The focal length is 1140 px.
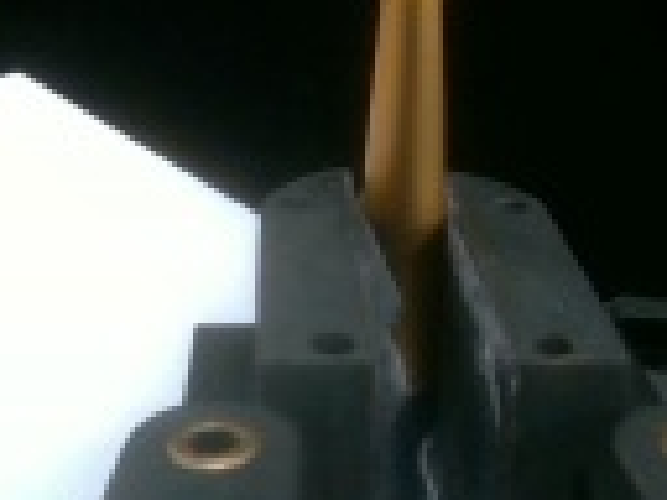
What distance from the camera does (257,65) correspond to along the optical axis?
1.25m

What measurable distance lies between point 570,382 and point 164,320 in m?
0.36

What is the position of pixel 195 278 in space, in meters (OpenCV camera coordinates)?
(-0.056, 0.011, 0.454)

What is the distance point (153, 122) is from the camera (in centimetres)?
133.0

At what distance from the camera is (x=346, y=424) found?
79mm

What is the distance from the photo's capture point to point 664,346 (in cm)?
25.2

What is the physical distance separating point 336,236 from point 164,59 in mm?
1235

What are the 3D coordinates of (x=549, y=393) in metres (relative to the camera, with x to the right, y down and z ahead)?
(0.014, 0.010, 0.077)

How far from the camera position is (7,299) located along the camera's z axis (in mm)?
398

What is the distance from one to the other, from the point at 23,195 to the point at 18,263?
4.9cm

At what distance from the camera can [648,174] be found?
3.727ft

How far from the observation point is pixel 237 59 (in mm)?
1260

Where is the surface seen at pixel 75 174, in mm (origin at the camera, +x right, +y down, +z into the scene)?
(-113, -33, 488)

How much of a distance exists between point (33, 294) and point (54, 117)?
142mm

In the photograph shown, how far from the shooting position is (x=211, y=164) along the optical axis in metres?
1.32

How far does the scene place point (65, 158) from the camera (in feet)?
1.62
